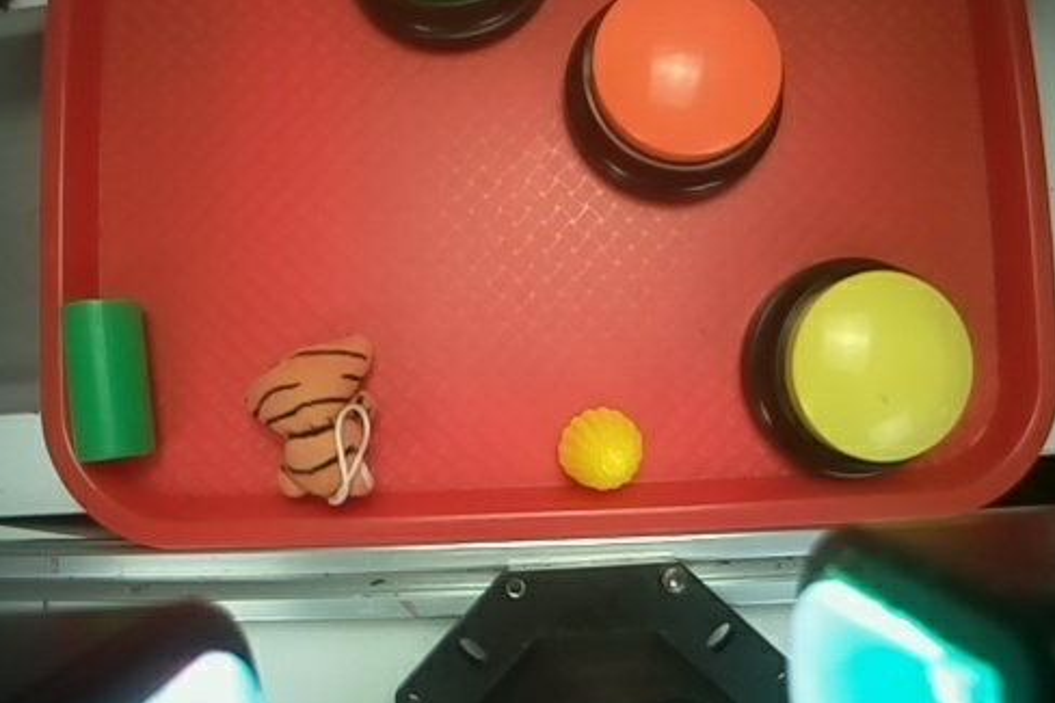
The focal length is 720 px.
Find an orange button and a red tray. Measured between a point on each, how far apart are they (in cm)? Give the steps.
Orange button: pixel (686, 70), depth ≈ 26.3 cm
Red tray: pixel (204, 117), depth ≈ 29.6 cm
Difference in the image plane ≈ 19.7 cm
Depth difference = 29.6 - 26.3 = 3.3 cm
Distance = √(difference in the image plane² + depth difference²) = √(19.7² + 3.3²) = 20.0 cm
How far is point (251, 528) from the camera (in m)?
0.280
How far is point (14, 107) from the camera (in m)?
0.296
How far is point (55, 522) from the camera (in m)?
0.293
